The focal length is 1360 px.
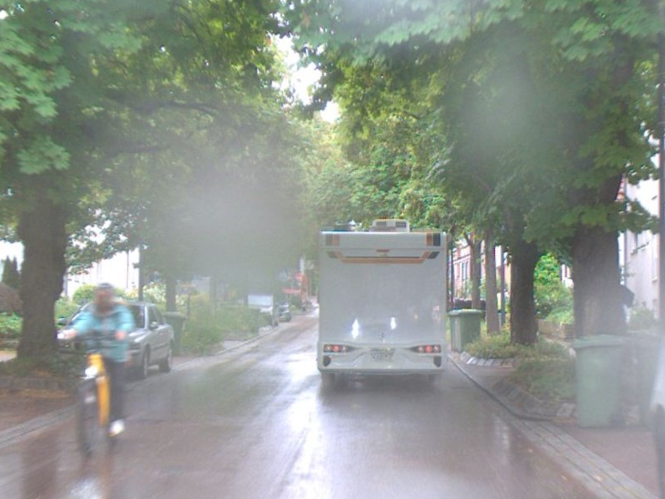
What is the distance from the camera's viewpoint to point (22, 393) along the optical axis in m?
21.2

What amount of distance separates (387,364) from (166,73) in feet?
23.1

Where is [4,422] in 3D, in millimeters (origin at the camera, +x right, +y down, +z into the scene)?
(-4118, 2067, 17228)

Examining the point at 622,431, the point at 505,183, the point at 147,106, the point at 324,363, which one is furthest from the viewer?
the point at 505,183

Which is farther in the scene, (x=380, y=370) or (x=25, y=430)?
(x=380, y=370)

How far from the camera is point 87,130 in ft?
83.1

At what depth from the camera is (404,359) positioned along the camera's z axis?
22823mm

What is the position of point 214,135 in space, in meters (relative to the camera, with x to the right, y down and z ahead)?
(-2.34, -2.17, 27.41)

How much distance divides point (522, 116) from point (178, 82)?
10.0 m

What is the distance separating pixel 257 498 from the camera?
10.5 m

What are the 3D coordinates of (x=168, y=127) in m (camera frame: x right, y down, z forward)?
(-3.45, -2.44, 28.94)

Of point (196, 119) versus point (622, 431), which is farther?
point (196, 119)

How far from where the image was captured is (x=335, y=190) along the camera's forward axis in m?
55.7

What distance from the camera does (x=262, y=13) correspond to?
884 inches

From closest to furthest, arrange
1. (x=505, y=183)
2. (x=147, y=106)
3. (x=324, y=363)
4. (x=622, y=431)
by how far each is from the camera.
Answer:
(x=622, y=431) < (x=324, y=363) < (x=147, y=106) < (x=505, y=183)

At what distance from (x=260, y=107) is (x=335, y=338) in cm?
549

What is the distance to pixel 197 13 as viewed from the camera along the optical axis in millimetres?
25930

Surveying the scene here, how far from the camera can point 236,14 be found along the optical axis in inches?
904

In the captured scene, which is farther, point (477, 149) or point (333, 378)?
point (477, 149)

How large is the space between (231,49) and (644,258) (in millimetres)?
25878

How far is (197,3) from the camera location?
1034 inches

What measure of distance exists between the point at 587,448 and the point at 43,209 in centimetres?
1191

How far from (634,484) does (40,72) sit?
13343 mm
